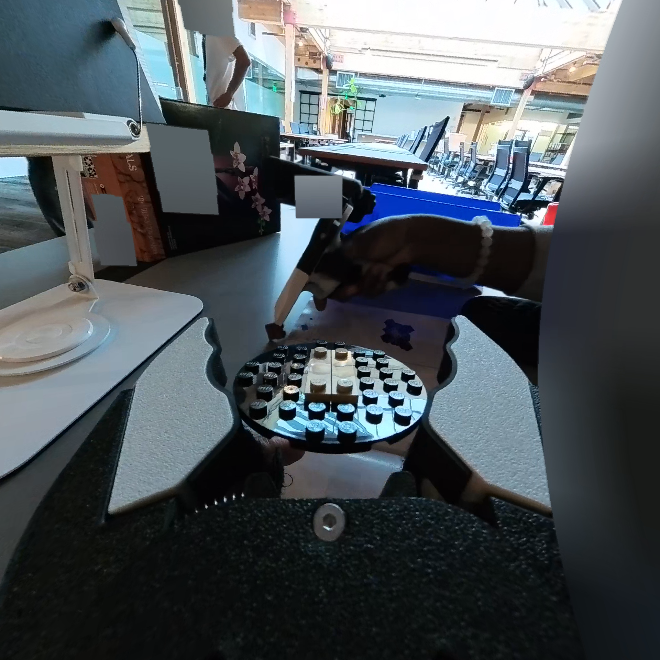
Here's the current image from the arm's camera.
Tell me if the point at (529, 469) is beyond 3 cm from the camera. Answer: Yes.
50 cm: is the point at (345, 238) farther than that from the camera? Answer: No.
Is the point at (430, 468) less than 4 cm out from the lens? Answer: No.
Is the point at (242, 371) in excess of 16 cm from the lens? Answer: No.
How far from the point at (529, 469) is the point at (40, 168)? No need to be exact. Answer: About 257 cm.
